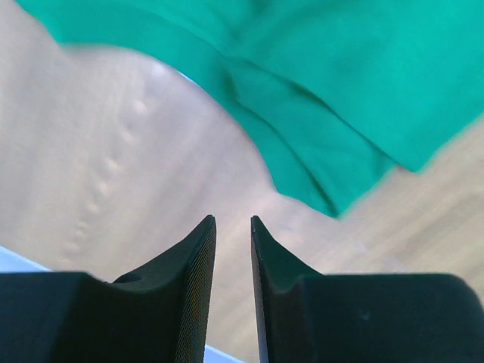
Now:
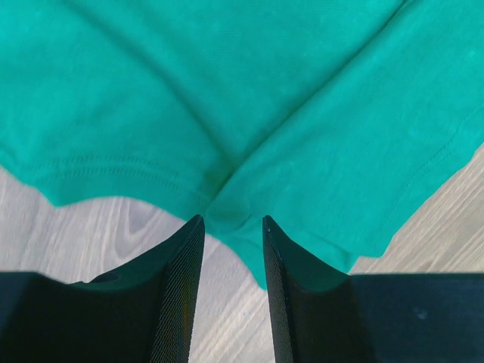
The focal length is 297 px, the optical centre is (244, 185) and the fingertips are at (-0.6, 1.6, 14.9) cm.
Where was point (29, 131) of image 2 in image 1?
out of view
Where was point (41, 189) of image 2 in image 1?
[47, 23]
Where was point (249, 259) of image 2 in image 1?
[270, 154]
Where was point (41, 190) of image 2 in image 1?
[47, 25]
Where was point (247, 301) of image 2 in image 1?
[260, 207]
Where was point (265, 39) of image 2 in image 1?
out of view
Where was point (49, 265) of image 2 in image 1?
[53, 131]
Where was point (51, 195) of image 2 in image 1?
[56, 31]
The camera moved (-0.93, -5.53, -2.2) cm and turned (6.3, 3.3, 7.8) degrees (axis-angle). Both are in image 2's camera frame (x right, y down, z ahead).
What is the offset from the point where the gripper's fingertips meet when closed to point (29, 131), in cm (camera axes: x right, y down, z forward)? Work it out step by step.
In image 1: out of view, so can't triangulate
Estimated depth ≈ 17.1 cm
Right of the camera ≈ -12.6 cm
Down from the camera ≈ -3.1 cm
Offset = (right, down, depth) - fingertips = (-12.6, -3.1, 17.1) - (-0.6, 1.6, 14.9) = (-12.0, -4.7, 2.2) cm
Is that point where the fingertips would close? no
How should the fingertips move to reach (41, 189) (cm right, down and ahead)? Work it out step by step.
In image 1: (47, 23)
Lens distortion: small
Corrected for the turn = (47, 23) rotated by (-6.3, -3.3, -7.8) degrees = (13, 86)
Parallax in y = 86 - 189 = -103 px
Pixels from centre = 86 - 185 = -99 px
Depth = (focal length * move down - pixels from centre * move ahead) / parallax = (297 * (-5.53) - (-99) * (-2.2)) / (-103) = (-1642.41 - 217.8) / (-103) = -1860.21 / (-103) = 18.1 cm
Right of the camera = (x - centre x) * depth / focal length = (41 - 244) * 18.1 / 297 = -12.4 cm
Down from the camera = (y - centre y) * depth / focal length = (189 - 185) * 18.1 / 297 = 0.2 cm
Offset = (right, down, depth) - fingertips = (-12.4, 0.2, 18.1) - (-0.6, 1.6, 14.9) = (-11.8, -1.4, 3.2) cm
Is that point where the fingertips would close? no
